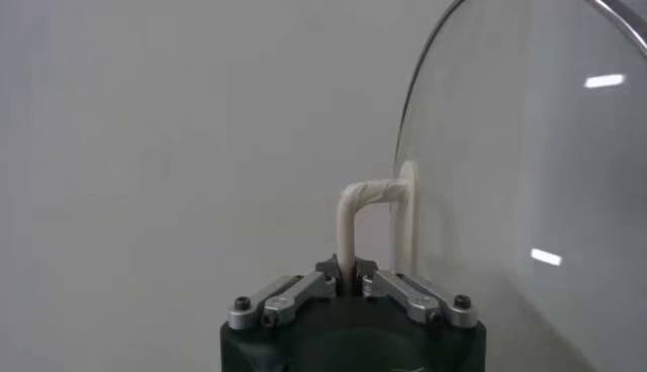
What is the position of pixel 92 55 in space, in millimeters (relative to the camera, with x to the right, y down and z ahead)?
(-371, -219, 530)

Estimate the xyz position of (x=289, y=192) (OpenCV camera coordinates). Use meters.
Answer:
(-0.054, 0.002, 0.534)

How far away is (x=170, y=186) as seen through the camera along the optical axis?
0.541 metres

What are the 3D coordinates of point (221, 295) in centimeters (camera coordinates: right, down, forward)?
(-16.7, 17.1, 54.7)

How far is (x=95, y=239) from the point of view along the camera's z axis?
1.798ft

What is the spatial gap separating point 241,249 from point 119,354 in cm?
27.9

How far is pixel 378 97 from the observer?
20.40 inches

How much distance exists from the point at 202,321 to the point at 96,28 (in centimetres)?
50.4

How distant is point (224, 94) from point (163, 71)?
0.351 ft

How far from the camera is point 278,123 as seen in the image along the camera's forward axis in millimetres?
528

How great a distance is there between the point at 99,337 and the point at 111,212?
0.213 meters

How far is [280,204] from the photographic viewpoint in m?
0.536

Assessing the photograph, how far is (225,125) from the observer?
0.531 meters

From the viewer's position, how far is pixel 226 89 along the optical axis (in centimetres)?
52.7

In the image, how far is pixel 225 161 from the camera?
1.757 feet

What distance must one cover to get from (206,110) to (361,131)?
0.249m

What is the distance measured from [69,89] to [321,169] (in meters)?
0.427

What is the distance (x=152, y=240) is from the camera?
0.548 m
